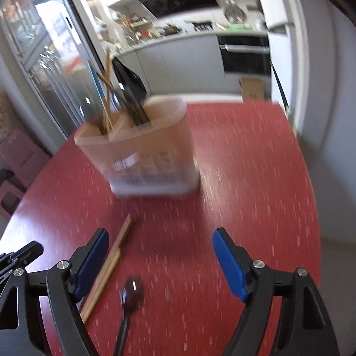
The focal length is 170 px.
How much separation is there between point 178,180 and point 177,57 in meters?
1.923

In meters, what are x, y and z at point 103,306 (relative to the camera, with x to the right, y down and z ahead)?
(-0.097, 0.175, 0.163)

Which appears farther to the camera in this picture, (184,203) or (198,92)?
(198,92)

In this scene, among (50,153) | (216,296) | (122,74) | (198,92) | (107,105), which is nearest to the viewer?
(216,296)

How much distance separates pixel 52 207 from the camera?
1.040 feet

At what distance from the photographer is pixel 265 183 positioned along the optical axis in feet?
0.800

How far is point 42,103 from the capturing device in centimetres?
76.5

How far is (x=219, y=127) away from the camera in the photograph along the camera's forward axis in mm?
366

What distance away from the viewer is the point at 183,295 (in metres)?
0.165

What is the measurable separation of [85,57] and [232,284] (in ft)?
2.340

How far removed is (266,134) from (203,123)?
149 millimetres

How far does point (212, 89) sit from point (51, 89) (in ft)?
5.389

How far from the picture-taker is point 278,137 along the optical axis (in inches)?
12.02

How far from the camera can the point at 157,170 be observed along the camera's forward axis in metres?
0.224

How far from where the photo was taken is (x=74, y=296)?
0.050m

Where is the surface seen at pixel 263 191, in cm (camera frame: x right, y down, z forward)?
(13.3, 1.9, 23.6)

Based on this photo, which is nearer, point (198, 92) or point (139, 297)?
point (139, 297)
